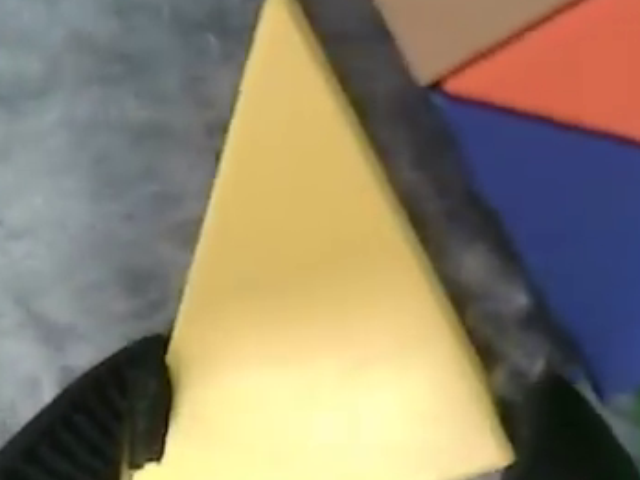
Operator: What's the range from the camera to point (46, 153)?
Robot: 10.8 cm
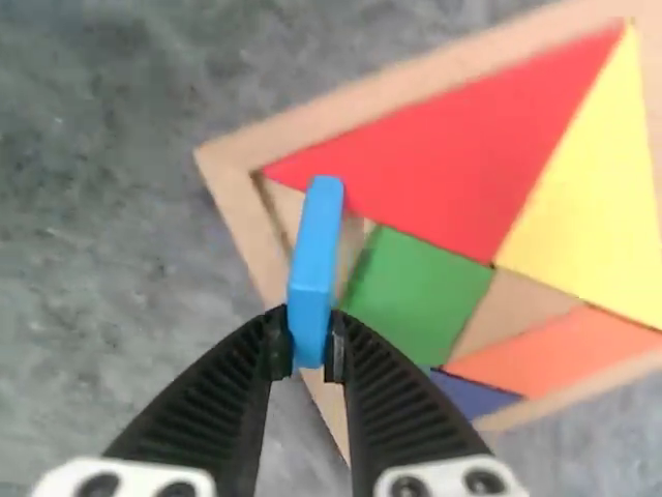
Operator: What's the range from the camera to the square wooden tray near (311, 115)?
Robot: 11.8 cm
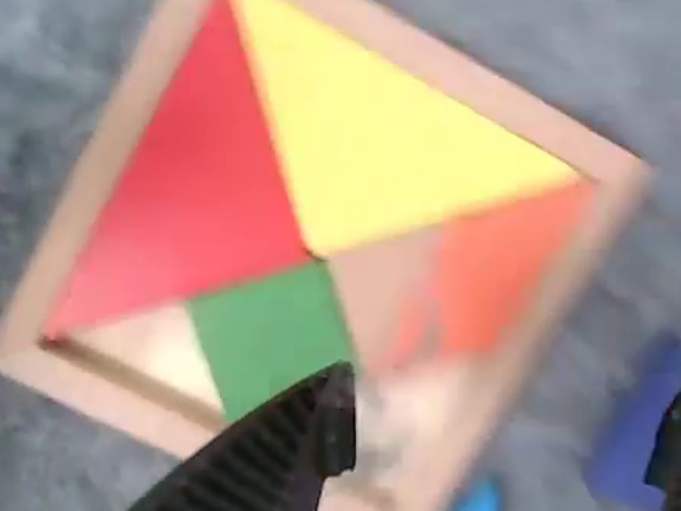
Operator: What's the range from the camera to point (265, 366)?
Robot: 18.2 cm
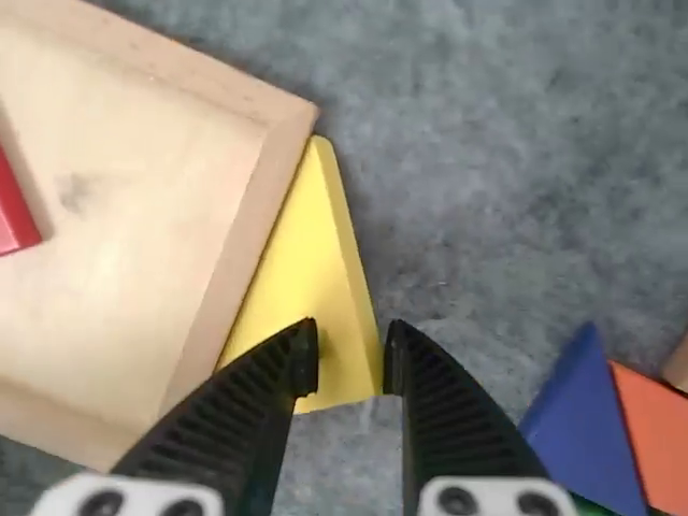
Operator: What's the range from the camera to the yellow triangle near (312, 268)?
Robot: 13.4 cm
